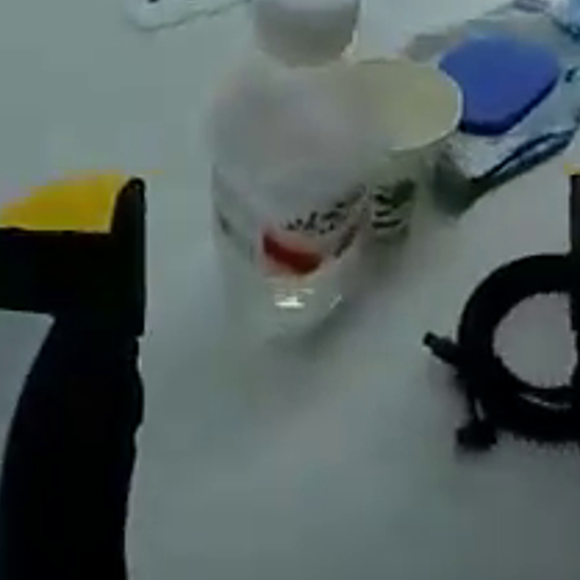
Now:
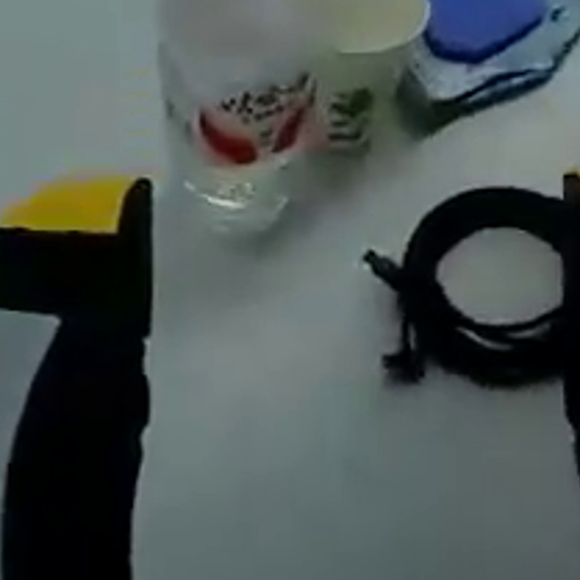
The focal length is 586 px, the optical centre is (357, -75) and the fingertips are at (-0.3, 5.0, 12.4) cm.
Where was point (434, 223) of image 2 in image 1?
[482, 297]
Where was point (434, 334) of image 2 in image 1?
[499, 404]
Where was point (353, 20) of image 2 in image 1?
[393, 117]
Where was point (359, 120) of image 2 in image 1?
[401, 209]
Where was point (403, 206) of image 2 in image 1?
[451, 285]
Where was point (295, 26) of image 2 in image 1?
[343, 131]
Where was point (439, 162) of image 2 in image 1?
[478, 236]
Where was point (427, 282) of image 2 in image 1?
[486, 355]
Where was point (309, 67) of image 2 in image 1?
[363, 176]
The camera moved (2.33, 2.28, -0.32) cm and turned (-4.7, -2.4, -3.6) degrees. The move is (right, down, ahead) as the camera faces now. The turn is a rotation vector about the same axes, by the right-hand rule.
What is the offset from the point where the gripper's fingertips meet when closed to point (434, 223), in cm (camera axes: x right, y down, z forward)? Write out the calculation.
In image 1: (482, 297)
Lens distortion: too large to triangulate
Estimated depth ≈ 25.2 cm
Right of the camera ≈ 3.7 cm
Down from the camera ≈ 14.2 cm
From the fingertips = (right, down, depth) − fingertips = (3.7, 14.2, 25.2) − (-0.3, 5.0, 12.4) = (4.0, 9.2, 12.8) cm
Between the fingers? no
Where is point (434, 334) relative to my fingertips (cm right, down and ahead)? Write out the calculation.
In image 1: (499, 404)
Lens distortion: too large to triangulate
Estimated depth ≈ 19.5 cm
Right of the camera ≈ 3.1 cm
Down from the camera ≈ 16.7 cm
From the fingertips = (right, down, depth) − fingertips = (3.1, 16.7, 19.5) − (-0.3, 5.0, 12.4) = (3.4, 11.7, 7.1) cm
Between the fingers? no
